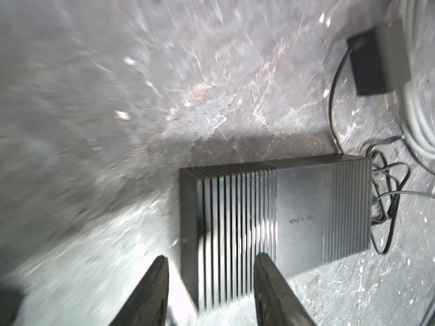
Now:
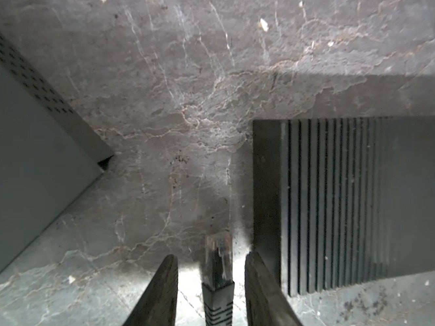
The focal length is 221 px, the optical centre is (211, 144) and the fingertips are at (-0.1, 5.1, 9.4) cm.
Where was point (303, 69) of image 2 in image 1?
[172, 134]
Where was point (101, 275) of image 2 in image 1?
out of view
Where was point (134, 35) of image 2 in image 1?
out of view
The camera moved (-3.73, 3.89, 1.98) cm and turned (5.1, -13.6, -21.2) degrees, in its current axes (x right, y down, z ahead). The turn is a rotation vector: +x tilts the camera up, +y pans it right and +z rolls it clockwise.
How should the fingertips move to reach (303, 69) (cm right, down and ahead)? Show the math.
In image 1: (172, 134)
Lens distortion: small
Without the rotation = (172, 134) rotated by (-5.1, 13.6, 21.2) degrees = (226, 150)
Disparity in y = 150 − 69 = 81 px
Pixels from centre = 150 − 144 = 6 px
Depth = (focal length × move down − pixels from centre × move ahead) / disparity = (221 × 3.89 − 6 × 1.98) / 81 = (859.69 − 11.88) / 81 = 847.81 / 81 = 10.5 cm
Right of the camera ≈ 4.4 cm
Down from the camera ≈ -3.3 cm
From the fingertips = (right, down, depth) − fingertips = (4.4, -3.3, 10.5) − (-0.1, 5.1, 9.4) = (4.5, -8.4, 1.1) cm
Is that point where the fingertips would close? no
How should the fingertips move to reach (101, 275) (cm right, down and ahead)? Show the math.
In image 1: out of view, so can't triangulate
Estimated depth ≈ 10.1 cm
Right of the camera ≈ -5.0 cm
Down from the camera ≈ 5.6 cm
From the fingertips = (right, down, depth) − fingertips = (-5.0, 5.6, 10.1) − (-0.1, 5.1, 9.4) = (-4.9, 0.5, 0.7) cm
Is that point where the fingertips would close? maybe
